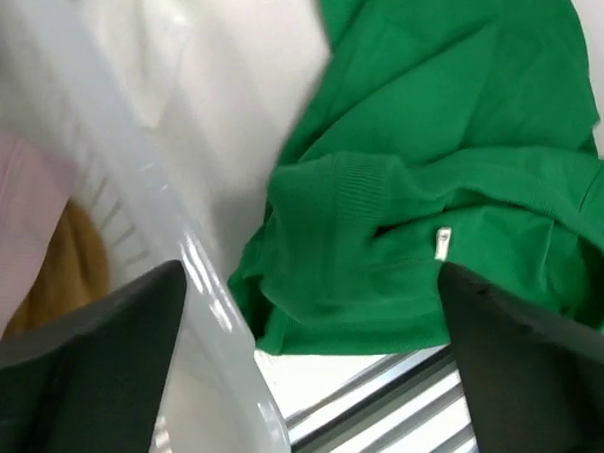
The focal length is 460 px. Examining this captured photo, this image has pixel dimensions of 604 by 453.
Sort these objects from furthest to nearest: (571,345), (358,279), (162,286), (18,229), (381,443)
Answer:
(381,443) → (358,279) → (18,229) → (162,286) → (571,345)

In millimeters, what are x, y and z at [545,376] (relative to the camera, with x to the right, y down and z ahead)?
(45, 28, 83)

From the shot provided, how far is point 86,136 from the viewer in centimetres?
16.2

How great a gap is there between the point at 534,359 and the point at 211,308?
0.111 meters

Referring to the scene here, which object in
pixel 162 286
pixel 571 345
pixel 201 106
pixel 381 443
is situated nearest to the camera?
pixel 571 345

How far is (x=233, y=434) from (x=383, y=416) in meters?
0.140

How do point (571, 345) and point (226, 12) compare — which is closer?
point (571, 345)

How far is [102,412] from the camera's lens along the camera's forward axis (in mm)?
96

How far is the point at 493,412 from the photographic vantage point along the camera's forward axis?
0.352ft

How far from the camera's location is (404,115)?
275mm

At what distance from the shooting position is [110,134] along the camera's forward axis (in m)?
0.159

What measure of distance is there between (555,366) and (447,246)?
18.2 cm

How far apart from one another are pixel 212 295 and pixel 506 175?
18.7 centimetres

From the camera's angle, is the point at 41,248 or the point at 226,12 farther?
the point at 226,12

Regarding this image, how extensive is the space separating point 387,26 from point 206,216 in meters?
0.162

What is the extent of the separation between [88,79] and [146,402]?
0.108 metres

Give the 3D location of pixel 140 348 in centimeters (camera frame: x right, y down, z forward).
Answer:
(-4.0, 3.0, 11.6)

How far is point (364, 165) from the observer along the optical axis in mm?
229

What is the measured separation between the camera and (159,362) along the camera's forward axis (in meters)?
0.129

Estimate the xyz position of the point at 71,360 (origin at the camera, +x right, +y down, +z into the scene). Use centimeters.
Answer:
(-4.2, 2.4, 8.4)

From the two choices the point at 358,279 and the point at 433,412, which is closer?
the point at 358,279

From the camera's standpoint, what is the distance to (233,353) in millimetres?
167

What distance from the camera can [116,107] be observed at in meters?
0.158
